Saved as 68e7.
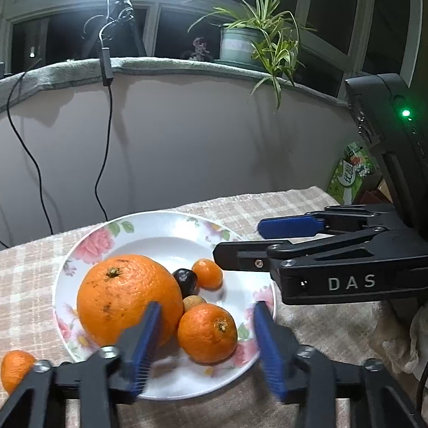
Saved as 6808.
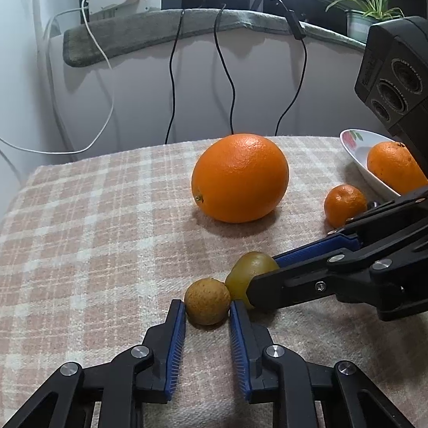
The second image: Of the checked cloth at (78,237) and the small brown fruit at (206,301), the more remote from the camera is the checked cloth.
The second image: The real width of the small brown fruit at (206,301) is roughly 2.4 cm.
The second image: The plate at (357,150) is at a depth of 23.6 cm.
